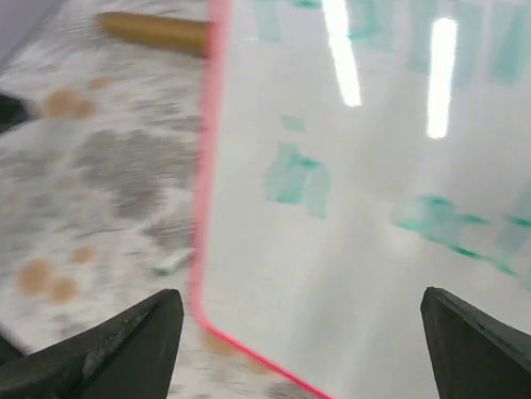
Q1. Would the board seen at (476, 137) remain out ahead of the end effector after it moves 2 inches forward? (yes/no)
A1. yes

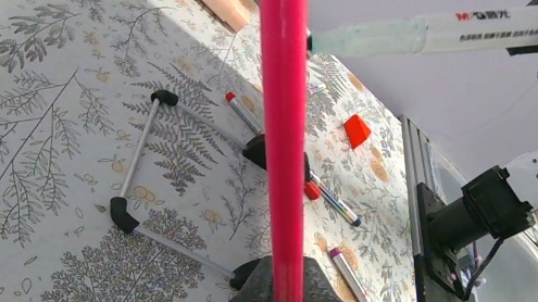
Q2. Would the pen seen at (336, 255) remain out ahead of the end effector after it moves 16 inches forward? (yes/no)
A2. no

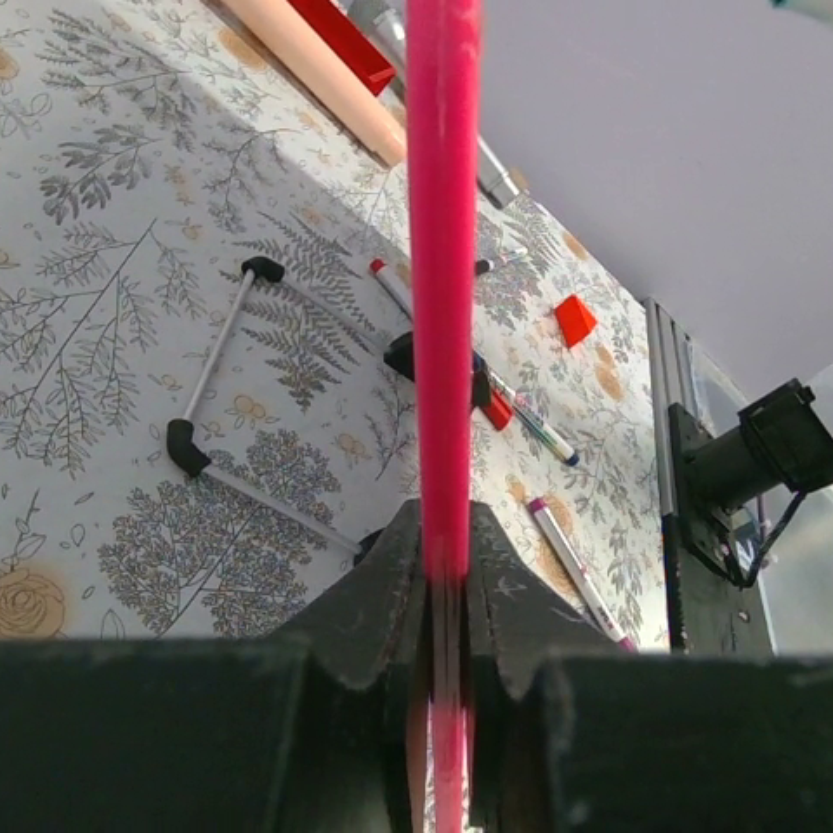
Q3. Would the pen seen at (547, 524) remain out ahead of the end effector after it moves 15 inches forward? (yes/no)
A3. no

